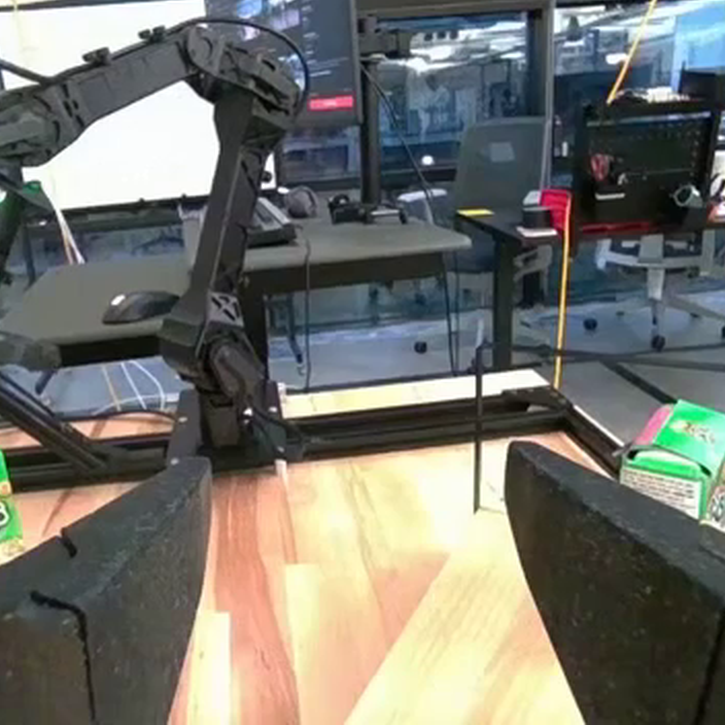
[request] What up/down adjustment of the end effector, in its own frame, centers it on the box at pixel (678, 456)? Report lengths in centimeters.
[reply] down 10.8
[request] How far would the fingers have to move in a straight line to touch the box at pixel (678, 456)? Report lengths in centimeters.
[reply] 28.6
